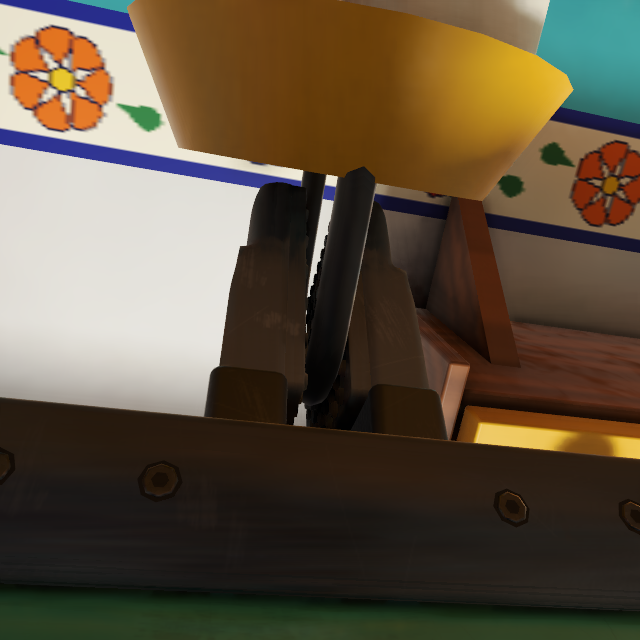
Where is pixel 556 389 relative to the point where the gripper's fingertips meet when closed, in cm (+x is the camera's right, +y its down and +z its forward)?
(13.8, 5.6, 17.6)

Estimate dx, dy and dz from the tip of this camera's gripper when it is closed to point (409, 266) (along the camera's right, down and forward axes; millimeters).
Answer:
(77, -28, 312)

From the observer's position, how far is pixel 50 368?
0.429 meters

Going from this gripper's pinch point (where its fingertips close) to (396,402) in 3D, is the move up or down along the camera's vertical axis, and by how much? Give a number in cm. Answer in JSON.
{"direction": "down", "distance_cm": 2.9}

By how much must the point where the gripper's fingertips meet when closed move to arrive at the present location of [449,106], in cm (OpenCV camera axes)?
(2.1, -1.3, -5.7)

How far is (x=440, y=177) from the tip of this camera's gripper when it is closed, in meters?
0.053

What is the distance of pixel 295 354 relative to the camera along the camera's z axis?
8.5cm

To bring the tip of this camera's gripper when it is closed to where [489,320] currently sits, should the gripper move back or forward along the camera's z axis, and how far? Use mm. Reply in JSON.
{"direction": "forward", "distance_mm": 221}

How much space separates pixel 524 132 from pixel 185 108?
0.054 meters

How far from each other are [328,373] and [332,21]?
0.050 meters

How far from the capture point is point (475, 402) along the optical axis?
28.3 centimetres

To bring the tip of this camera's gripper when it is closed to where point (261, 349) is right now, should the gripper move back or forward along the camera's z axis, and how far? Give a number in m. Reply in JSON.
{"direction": "back", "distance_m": 0.047}

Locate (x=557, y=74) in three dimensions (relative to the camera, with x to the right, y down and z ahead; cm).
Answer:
(3.5, -3.6, 7.8)

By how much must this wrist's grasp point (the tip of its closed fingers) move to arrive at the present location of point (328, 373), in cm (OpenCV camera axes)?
(0.5, 2.5, -4.2)

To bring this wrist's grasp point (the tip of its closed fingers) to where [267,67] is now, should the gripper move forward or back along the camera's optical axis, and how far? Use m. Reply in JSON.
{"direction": "back", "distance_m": 0.059}

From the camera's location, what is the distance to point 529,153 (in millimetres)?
428

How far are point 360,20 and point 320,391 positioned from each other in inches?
2.17

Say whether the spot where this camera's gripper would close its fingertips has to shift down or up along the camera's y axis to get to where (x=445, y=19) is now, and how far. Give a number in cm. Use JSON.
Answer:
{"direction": "up", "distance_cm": 2.4}

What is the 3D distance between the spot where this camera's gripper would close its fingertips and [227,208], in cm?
29.7

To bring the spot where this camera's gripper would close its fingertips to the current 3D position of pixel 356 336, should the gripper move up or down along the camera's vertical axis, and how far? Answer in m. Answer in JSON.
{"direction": "down", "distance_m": 0.019}
